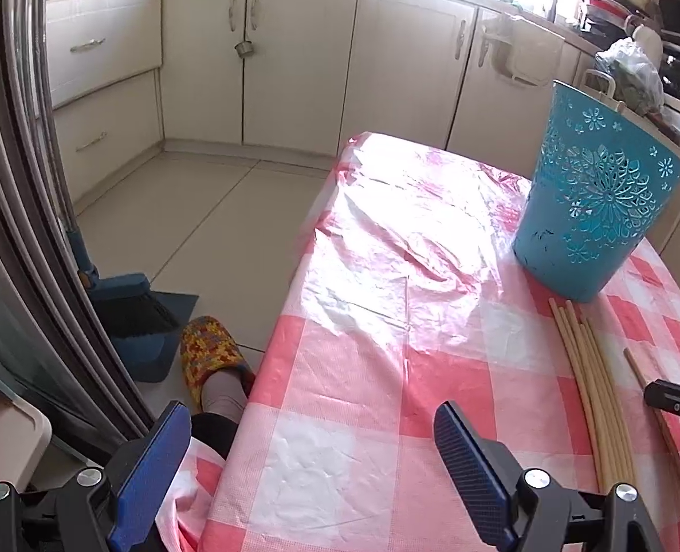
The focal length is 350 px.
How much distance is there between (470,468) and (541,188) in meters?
0.245

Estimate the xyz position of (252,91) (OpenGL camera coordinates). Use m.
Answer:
(-0.301, 0.677, -1.130)

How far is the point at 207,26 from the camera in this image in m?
0.960

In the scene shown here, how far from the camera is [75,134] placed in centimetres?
79.8

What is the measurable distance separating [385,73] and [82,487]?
122.2 cm

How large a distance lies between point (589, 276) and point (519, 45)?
0.895 m

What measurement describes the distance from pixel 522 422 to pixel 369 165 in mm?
290

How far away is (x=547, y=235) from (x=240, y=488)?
273 millimetres

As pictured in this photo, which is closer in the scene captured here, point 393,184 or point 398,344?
point 398,344

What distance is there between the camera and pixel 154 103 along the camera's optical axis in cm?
113.9

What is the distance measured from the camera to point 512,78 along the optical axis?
917 millimetres

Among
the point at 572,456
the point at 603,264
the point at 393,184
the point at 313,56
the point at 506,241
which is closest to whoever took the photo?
the point at 572,456

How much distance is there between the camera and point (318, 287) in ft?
0.702

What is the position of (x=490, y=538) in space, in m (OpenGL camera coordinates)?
(0.039, -0.062, -0.062)

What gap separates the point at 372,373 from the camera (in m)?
0.174

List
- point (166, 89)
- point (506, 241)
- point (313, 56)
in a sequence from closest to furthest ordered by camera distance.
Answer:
point (506, 241) → point (313, 56) → point (166, 89)

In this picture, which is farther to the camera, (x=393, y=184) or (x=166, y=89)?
(x=166, y=89)

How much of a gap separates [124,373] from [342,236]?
0.337 m

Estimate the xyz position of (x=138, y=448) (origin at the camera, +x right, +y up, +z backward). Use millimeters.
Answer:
(-54, -46, -75)

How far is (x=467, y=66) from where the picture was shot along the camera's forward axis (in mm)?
941

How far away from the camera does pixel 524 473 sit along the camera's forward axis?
6.8 centimetres

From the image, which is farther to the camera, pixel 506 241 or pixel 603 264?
pixel 506 241

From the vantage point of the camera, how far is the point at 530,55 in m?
0.759
